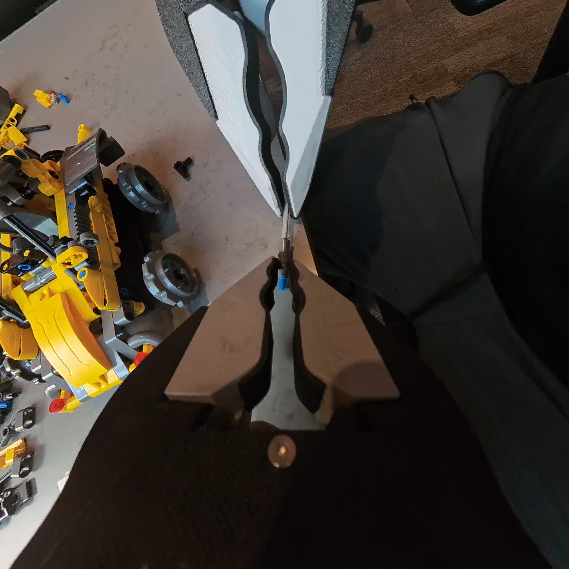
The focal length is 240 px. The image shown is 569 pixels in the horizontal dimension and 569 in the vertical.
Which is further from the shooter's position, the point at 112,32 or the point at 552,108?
the point at 112,32

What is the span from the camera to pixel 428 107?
252 millimetres

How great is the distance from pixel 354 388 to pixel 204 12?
166 mm

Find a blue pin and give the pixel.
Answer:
(281, 281)

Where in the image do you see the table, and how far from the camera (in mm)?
[123, 61], 262 mm

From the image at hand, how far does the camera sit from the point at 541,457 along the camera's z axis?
176 millimetres

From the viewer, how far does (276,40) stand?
10.6 cm

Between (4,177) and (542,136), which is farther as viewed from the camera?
(542,136)

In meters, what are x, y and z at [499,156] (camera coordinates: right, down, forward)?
(0.186, -0.110, 0.206)

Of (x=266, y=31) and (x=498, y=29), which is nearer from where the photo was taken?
(x=266, y=31)

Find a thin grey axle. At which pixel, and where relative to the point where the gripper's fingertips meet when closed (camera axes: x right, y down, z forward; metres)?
(286, 229), offset (0.001, -0.020, 0.000)

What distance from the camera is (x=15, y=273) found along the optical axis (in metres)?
0.136

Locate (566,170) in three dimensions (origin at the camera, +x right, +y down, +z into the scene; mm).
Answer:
(173, -70, 146)

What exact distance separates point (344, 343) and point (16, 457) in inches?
10.02

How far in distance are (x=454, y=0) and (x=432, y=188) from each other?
17.9cm

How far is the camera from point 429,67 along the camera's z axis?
35.72 inches

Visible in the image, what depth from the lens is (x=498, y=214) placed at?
0.195m

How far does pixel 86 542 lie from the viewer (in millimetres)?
39

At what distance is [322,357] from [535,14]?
59.64 inches

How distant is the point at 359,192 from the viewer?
0.845 ft
